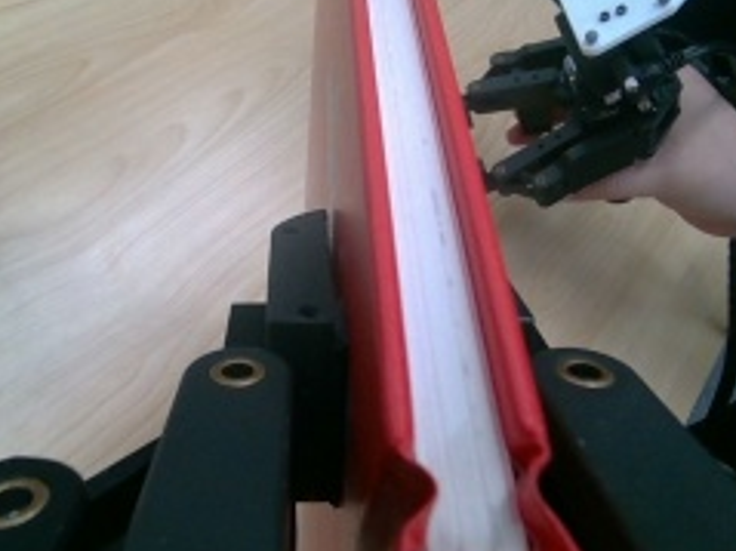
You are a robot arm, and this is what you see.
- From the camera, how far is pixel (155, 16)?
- 398 millimetres.
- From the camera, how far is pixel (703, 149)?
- 378 millimetres.
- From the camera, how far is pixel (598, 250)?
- 499 millimetres.
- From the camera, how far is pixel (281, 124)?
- 411 millimetres.
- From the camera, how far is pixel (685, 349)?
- 500 millimetres.
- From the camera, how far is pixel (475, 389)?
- 70 millimetres.
